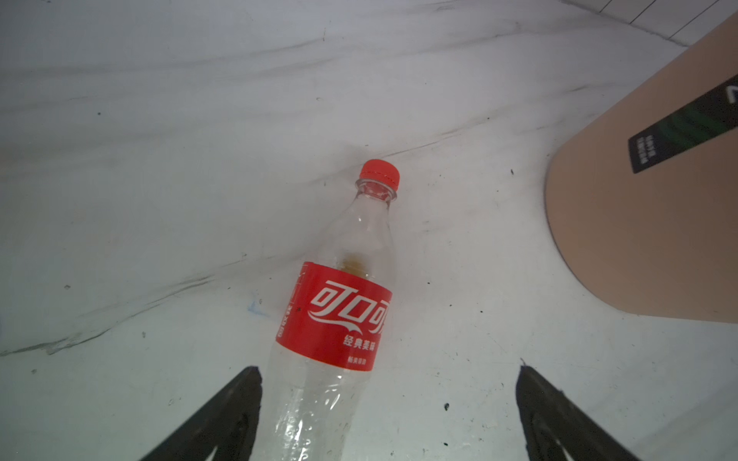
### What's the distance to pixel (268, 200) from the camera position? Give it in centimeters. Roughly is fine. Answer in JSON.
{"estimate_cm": 20}

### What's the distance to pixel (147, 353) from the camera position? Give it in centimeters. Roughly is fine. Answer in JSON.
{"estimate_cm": 16}

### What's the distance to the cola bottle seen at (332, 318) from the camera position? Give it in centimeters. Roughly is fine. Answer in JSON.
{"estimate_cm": 14}

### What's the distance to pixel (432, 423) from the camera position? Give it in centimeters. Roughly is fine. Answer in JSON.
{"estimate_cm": 19}

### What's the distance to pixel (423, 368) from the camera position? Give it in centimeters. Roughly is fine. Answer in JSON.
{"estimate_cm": 20}

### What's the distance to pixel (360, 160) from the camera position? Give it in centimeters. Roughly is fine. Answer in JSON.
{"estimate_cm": 23}

